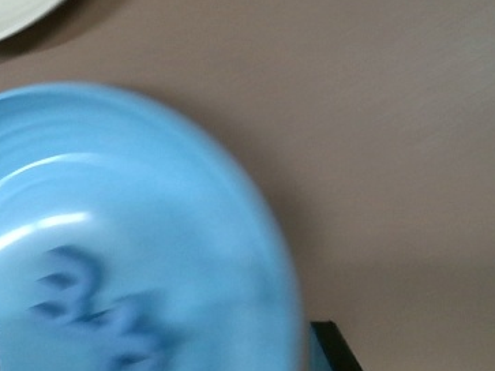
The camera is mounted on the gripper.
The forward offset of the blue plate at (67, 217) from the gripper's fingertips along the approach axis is 3 in.
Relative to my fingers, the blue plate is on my left.
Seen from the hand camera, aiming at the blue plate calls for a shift up.
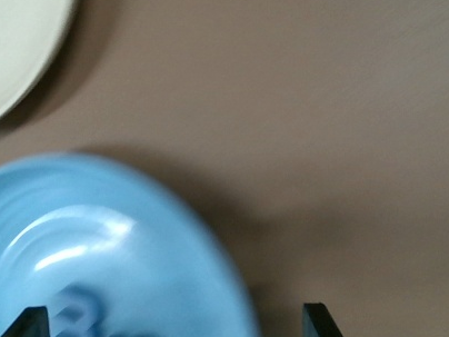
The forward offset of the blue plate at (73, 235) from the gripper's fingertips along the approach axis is 3 in.
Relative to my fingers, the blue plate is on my left.
